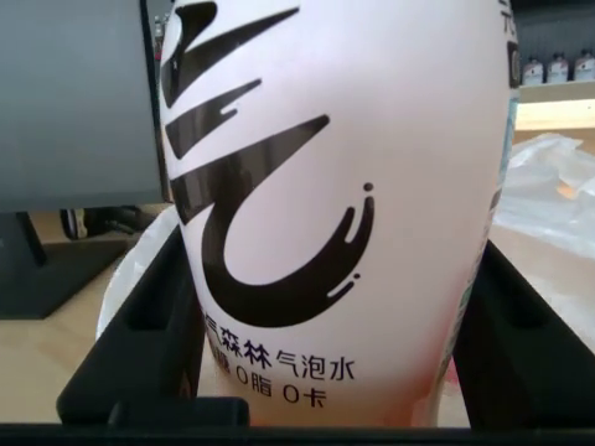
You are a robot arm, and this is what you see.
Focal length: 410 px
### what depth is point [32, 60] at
453mm

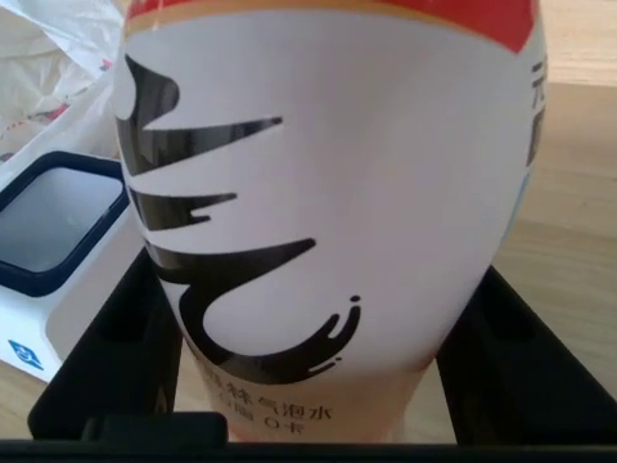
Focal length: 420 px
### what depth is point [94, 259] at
226mm

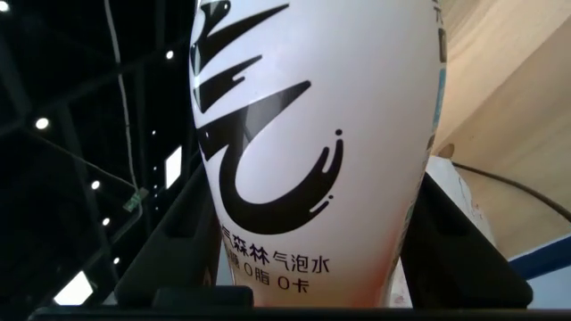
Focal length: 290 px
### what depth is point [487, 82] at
389mm

